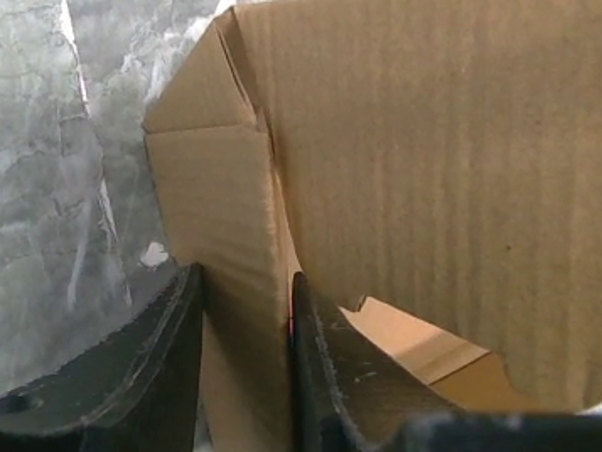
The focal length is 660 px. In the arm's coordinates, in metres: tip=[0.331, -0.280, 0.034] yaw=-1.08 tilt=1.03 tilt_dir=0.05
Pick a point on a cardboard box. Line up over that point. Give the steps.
Cardboard box: at (491, 150)
Spot straight below the gripper: (251, 285)
Offset right in the image ≈ 0.000 m
Offset up in the image ≈ 0.026 m
Image right, in the arm's axes = (cos(yaw), sin(yaw)) = (cos(-1.08), sin(-1.08)) = (0.471, -0.882)
Image up, in the arm's axes = (-sin(yaw), cos(yaw)) = (0.882, 0.471)
Move = offset right × image right + offset up × image up = 0.000 × (0.471, -0.882) + 0.026 × (0.882, 0.471) = (0.023, 0.012) m
Target = tip + move = (0.331, -0.280) + (0.023, 0.012) = (0.354, -0.268) m
Distance to move = √(0.023² + 0.012²) = 0.026 m
Lined up before the move (within 0.02 m)? 0.026 ≥ 0.02, so no
